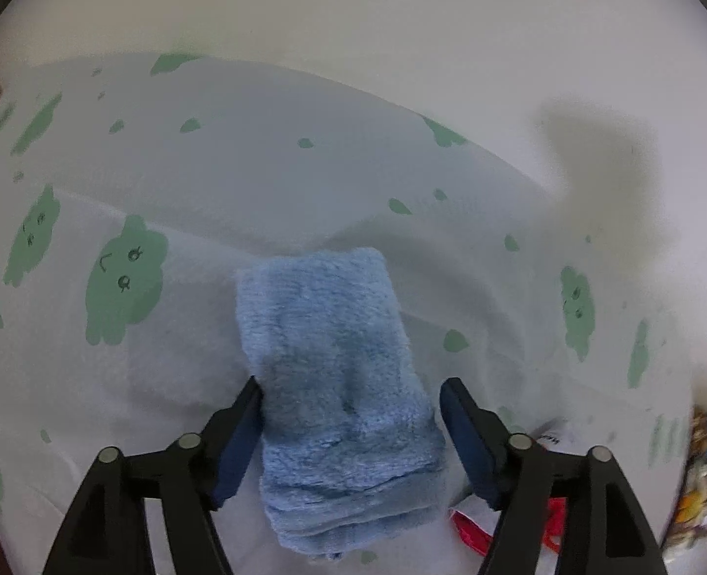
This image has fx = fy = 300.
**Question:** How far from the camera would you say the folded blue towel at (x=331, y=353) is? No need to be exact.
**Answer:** 98 mm

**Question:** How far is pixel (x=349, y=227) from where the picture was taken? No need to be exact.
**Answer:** 137 mm

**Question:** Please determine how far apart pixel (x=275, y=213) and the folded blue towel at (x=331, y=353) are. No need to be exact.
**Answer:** 70 mm

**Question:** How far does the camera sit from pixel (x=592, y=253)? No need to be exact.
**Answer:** 180 mm

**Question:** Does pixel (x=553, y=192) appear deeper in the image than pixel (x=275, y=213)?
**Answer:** Yep

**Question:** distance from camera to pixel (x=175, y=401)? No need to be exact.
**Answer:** 100 mm

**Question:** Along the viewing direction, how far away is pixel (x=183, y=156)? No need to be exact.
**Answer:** 128 mm

